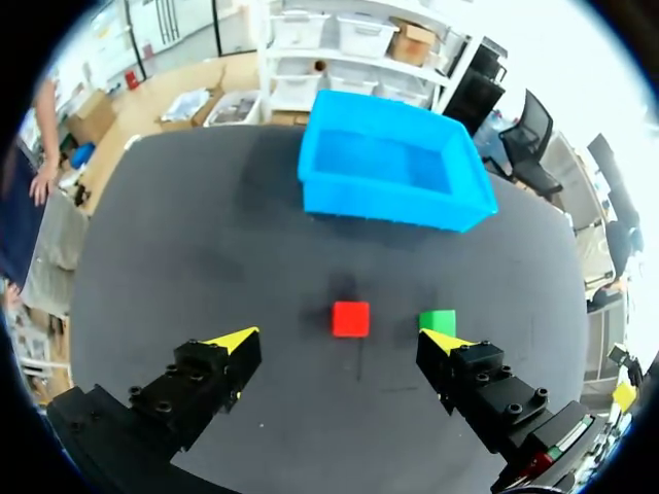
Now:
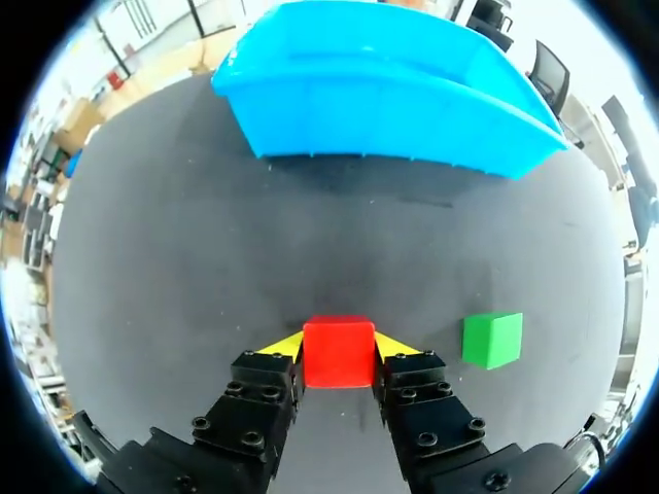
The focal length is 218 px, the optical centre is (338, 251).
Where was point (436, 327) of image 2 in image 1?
[401, 317]
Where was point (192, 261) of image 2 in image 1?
[259, 268]
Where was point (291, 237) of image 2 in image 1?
[324, 260]
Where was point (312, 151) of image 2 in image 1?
[339, 213]
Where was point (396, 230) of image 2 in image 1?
[381, 261]
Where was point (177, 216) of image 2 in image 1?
[248, 238]
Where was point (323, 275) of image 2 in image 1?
[341, 282]
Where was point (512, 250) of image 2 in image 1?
[454, 277]
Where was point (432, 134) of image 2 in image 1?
[406, 209]
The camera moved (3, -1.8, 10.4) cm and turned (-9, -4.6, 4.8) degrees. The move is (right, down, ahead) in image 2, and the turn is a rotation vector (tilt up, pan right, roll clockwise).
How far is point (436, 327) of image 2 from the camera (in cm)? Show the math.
Same point in image 1: (401, 317)
Lens distortion: too large to triangulate
Depth ~ 11.8 cm
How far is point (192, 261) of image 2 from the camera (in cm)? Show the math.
Same point in image 1: (259, 268)
Lens distortion: too large to triangulate
Depth ~ 11.6 cm
